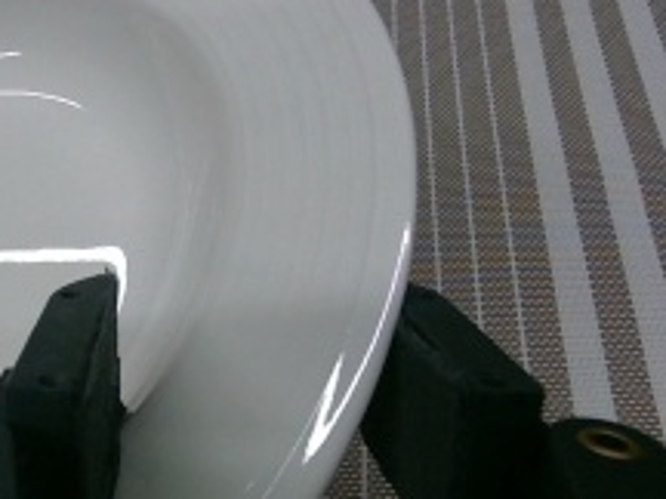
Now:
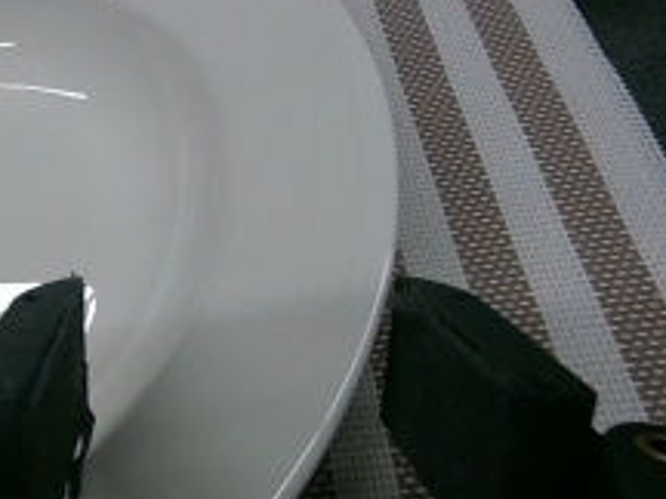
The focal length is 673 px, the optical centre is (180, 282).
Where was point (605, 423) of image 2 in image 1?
on the gripper
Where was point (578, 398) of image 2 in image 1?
on the gripper
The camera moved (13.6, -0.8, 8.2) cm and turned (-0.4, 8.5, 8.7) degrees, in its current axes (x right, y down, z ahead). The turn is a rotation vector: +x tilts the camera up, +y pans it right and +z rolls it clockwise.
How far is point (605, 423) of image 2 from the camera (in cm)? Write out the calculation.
Same point in image 1: it moves with the camera, so can't triangulate
Depth by eye ≈ 11.7 cm
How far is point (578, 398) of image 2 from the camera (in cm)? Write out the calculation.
Same point in image 1: it moves with the camera, so can't triangulate
Depth by eye ≈ 6.7 cm
